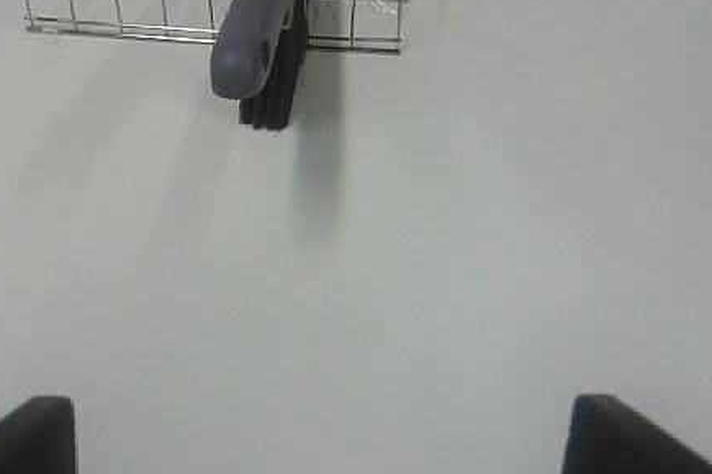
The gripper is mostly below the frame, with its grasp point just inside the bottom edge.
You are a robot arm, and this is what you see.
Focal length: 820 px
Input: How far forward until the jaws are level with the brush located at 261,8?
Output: 36.5 centimeters
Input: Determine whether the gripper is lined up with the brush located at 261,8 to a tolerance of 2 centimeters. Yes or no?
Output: no
